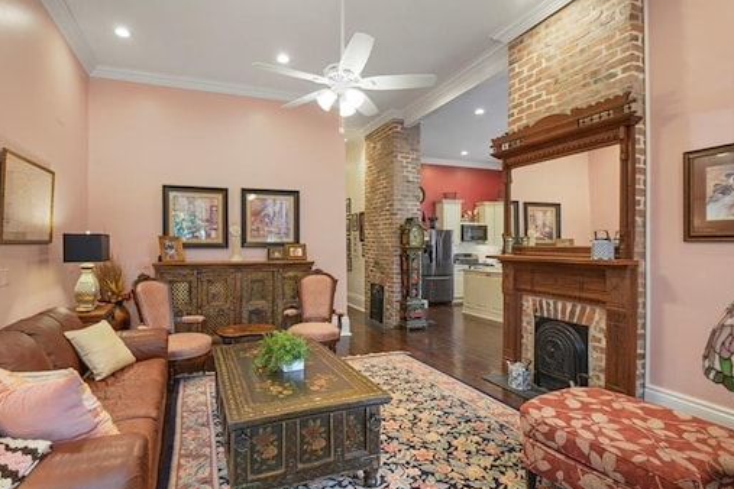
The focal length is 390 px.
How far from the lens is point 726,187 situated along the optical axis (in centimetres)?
274

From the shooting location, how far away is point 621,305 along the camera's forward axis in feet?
10.1

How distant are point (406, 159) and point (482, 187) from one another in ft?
13.8

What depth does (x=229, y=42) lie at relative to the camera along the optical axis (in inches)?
160

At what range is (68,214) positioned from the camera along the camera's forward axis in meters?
3.75

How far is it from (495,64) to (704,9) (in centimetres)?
193

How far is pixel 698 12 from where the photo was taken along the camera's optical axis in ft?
9.59

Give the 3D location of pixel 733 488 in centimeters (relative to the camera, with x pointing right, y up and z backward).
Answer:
(136, -92, -149)

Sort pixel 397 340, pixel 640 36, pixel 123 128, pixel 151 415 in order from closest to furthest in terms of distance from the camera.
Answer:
1. pixel 151 415
2. pixel 640 36
3. pixel 123 128
4. pixel 397 340

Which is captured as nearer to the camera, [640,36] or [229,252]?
[640,36]

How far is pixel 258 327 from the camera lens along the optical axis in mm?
4324

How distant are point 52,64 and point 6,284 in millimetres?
2059

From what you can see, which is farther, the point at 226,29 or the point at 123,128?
the point at 123,128

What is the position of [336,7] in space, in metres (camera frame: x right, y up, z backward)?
(-0.29, 2.12, -3.58)

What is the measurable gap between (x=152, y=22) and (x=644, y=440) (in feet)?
15.8

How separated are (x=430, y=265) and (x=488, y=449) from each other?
19.7ft

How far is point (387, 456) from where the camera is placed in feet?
8.02

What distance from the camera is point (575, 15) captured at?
359cm

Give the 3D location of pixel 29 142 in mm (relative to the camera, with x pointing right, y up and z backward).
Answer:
(-2616, 787, -2887)

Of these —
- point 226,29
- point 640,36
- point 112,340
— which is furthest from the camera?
point 226,29

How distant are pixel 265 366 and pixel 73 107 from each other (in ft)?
11.5

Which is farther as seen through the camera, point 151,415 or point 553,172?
point 553,172

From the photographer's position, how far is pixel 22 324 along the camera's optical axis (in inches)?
89.3
